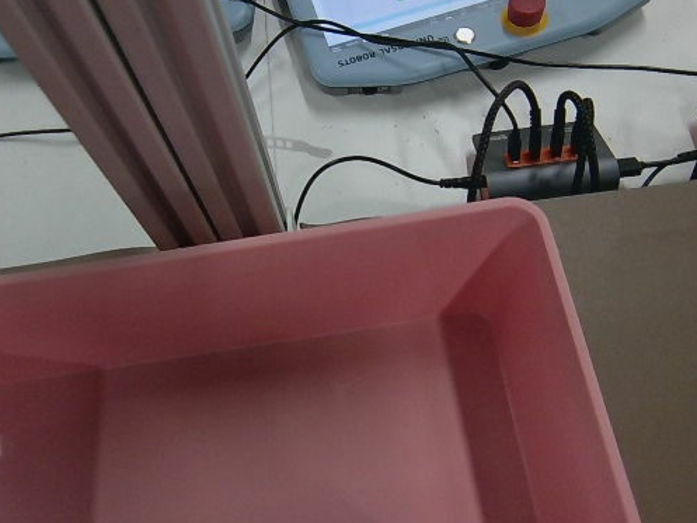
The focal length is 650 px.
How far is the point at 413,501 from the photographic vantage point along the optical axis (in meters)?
0.307

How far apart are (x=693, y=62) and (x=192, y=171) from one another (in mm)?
468

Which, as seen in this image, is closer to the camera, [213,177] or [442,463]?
[213,177]

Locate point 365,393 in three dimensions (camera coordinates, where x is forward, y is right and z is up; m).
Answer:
(0.331, 0.009, -0.067)

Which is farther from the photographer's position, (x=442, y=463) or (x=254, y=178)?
(x=442, y=463)

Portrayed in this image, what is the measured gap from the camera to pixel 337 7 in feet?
1.818

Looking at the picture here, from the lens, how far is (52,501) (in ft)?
1.044

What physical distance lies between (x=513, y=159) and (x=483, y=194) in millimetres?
34

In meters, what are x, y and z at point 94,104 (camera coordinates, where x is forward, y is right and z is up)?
(0.226, -0.089, 0.055)

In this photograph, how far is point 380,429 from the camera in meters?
0.323

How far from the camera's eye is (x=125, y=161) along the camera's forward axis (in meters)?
0.253

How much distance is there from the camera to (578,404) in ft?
0.768

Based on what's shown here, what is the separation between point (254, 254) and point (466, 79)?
35.3 cm

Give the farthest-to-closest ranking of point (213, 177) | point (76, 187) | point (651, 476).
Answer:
point (76, 187) > point (651, 476) > point (213, 177)

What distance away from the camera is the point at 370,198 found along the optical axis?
50.4 centimetres

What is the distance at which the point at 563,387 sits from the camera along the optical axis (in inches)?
9.79

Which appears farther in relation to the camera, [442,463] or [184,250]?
[442,463]

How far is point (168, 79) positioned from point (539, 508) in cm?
24.4

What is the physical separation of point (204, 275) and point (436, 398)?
0.134 metres

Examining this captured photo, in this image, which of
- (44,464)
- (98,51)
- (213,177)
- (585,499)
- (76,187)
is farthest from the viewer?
(76,187)

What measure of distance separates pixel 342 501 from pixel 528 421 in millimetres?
95

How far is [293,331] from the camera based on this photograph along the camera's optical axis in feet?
1.106

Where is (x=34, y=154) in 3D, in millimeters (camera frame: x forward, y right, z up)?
(550, -268, 91)
